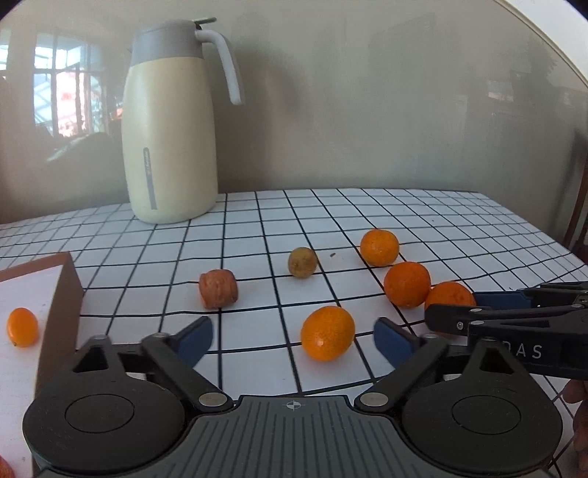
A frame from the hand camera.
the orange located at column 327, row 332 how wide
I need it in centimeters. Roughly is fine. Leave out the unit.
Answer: 4
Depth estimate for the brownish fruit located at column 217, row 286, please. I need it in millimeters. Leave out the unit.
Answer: 197
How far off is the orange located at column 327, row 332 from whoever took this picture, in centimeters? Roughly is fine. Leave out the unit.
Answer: 16
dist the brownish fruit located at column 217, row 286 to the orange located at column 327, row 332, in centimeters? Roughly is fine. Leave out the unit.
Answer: 9
